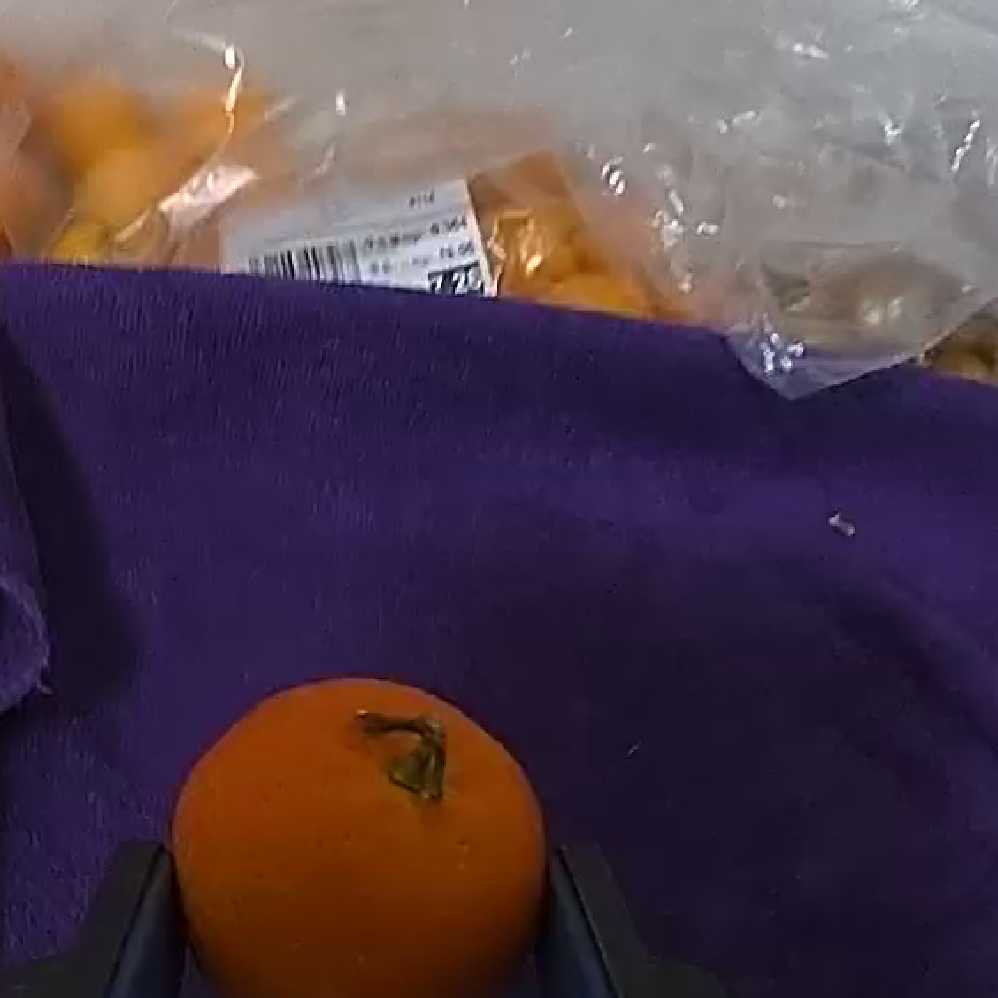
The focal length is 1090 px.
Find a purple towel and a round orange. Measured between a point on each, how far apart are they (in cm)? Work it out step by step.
Purple towel: pixel (890, 682), depth ≈ 22.3 cm
Round orange: pixel (360, 841), depth ≈ 10.2 cm
Offset in the image plane ≈ 11.9 cm
Depth offset = 22.3 - 10.2 = 12.1 cm
Total distance = √(offset in the image plane² + depth offset²) = √(11.9² + 12.1²) = 17.0 cm
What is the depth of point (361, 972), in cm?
10.3
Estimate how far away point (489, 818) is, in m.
0.107
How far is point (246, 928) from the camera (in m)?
0.104
